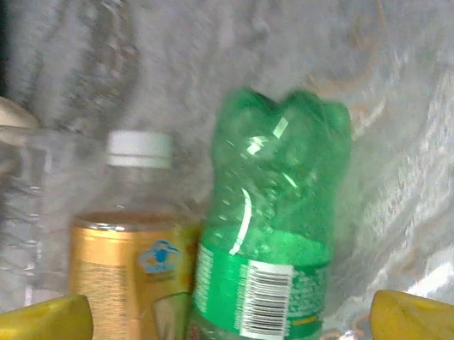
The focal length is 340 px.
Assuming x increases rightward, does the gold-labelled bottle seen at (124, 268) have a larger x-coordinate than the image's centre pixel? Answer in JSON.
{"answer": "no"}
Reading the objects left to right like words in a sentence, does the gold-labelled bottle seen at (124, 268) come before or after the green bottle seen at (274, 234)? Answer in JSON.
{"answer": "before"}
